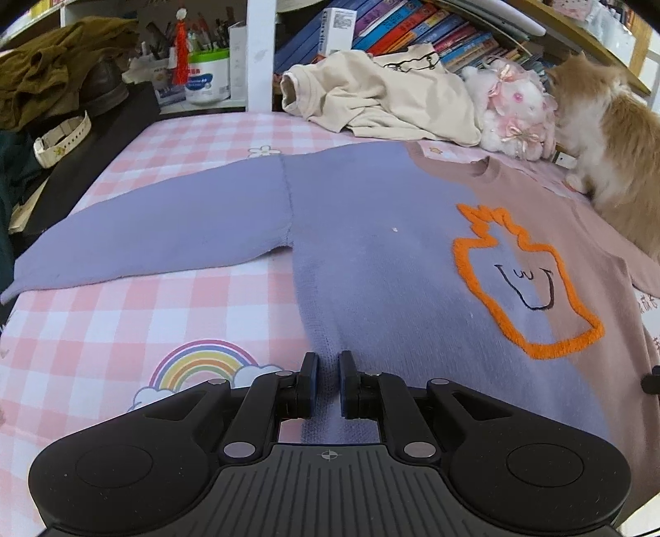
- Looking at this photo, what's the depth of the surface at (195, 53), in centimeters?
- It's about 39.7 centimeters away.
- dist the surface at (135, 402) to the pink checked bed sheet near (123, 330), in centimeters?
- 5.2 centimeters or so.
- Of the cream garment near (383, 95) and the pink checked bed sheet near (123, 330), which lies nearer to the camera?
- Closer: the pink checked bed sheet
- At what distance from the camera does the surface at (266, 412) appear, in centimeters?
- Close to 7.7 centimeters.
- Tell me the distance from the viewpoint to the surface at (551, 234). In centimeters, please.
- Looks like 28.3 centimeters.
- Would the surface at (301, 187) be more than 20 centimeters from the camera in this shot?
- Yep
